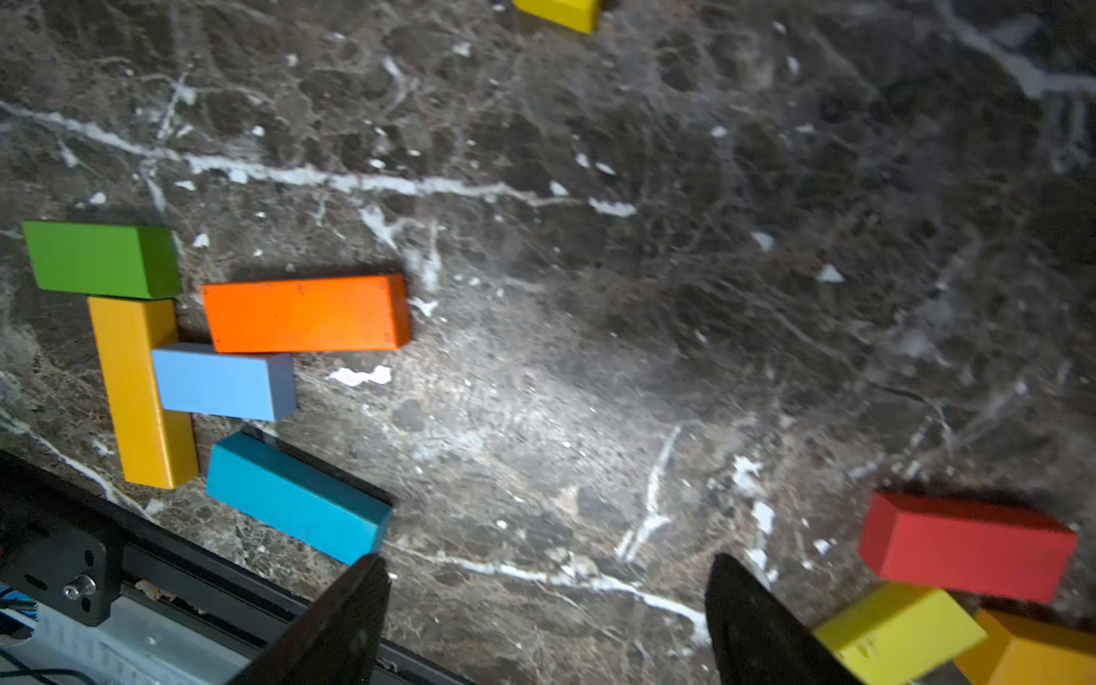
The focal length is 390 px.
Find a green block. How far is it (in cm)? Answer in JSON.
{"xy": [85, 258], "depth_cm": 17.0}
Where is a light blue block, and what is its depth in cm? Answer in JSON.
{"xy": [260, 481], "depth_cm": 18.7}
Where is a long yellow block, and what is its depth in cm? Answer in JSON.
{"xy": [995, 664], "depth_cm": 16.1}
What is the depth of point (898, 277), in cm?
14.0
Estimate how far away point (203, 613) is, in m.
0.23
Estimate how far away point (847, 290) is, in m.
0.14
